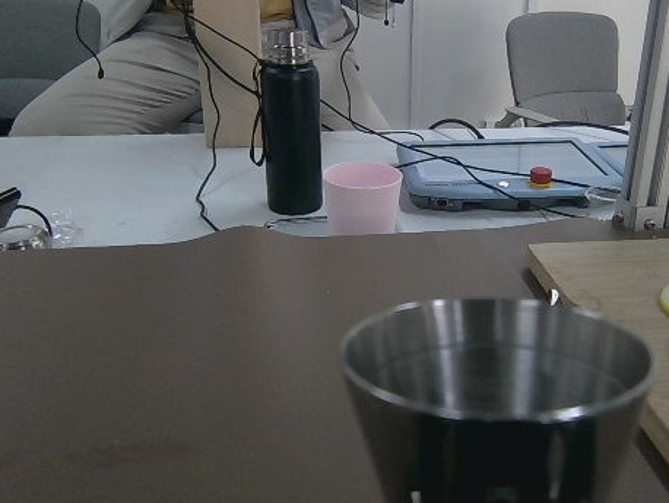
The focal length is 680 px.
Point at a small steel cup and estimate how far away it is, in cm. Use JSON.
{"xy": [494, 432], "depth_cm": 16.6}
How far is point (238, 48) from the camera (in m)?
1.067
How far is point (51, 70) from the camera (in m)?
2.074
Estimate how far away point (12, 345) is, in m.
0.398
